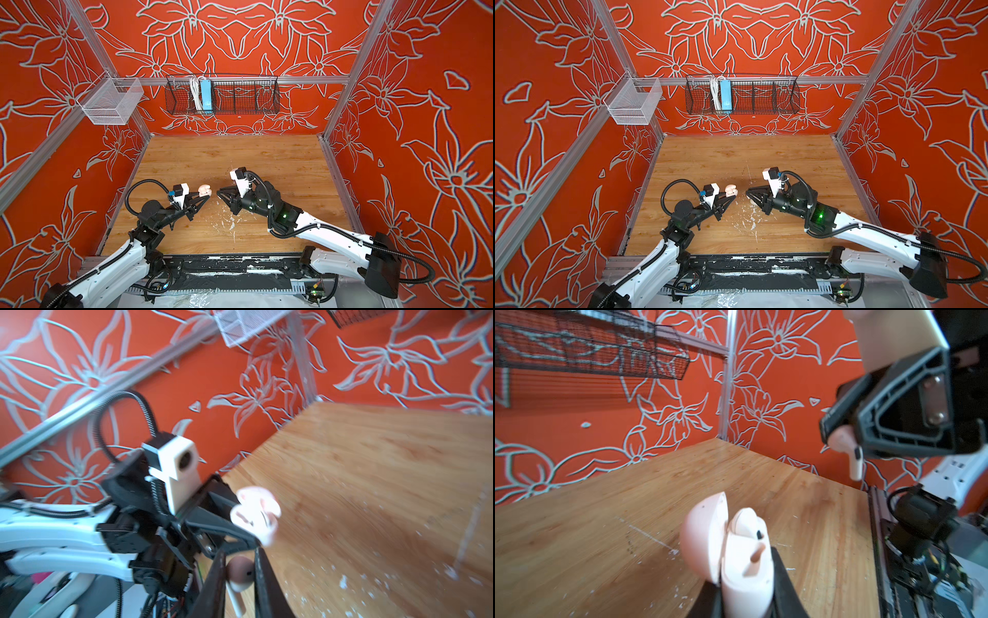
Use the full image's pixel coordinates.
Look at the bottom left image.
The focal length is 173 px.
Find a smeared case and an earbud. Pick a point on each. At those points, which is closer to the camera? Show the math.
Smeared case: at (256, 515), depth ~ 16.6 cm
Earbud: at (240, 572), depth ~ 8.8 cm
Depths: 8.8 < 16.6
Answer: earbud
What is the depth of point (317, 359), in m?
0.706
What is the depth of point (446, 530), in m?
0.282
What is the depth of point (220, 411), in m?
0.660
